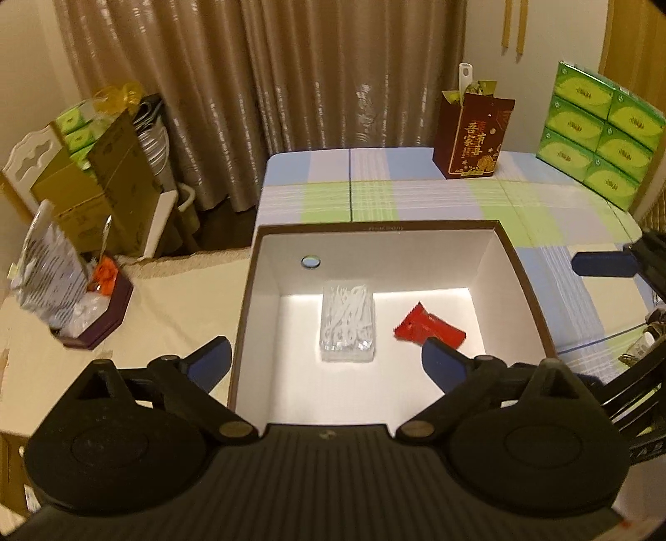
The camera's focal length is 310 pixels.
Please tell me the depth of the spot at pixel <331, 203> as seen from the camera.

48.3 centimeters

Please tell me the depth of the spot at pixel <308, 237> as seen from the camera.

29.8 centimeters

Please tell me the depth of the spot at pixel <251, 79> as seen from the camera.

113.0 centimeters

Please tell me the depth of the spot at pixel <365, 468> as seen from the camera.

4.9 centimeters

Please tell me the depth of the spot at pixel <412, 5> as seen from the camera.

91.6 centimeters

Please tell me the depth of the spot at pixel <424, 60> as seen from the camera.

111.3 centimeters

